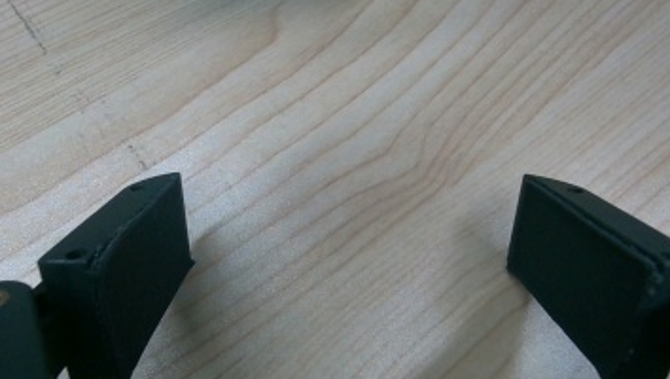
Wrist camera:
* **true distance pixel (627, 364) to pixel (349, 67):** 100 mm
* **true distance pixel (220, 186) to pixel (458, 201):** 63 mm
* **true distance pixel (165, 283) to pixel (326, 91):** 72 mm
* **depth excess of pixel (326, 91) over pixel (627, 364):** 58 mm
* **farther from camera (pixel (349, 67) vs pixel (231, 304)):** pixel (349, 67)
